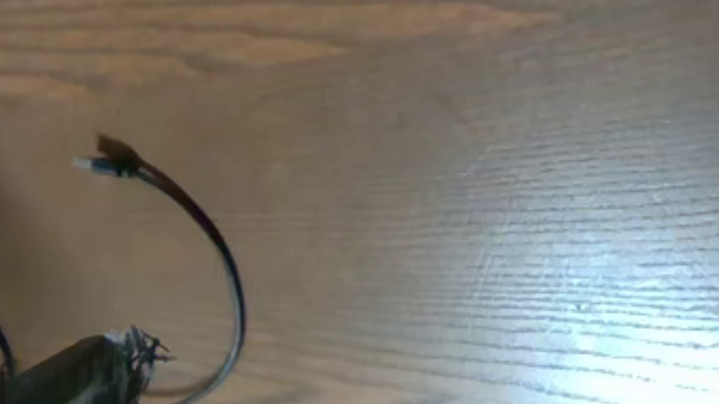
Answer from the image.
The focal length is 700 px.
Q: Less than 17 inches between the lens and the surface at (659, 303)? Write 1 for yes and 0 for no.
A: 1
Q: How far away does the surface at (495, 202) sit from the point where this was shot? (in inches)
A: around 12 inches
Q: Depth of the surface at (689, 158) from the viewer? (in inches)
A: around 11 inches
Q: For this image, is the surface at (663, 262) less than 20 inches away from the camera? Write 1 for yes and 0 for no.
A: 1
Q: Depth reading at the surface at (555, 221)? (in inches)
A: around 12 inches
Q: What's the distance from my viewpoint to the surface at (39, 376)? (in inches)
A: around 3 inches
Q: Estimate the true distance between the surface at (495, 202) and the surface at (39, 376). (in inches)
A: around 10 inches
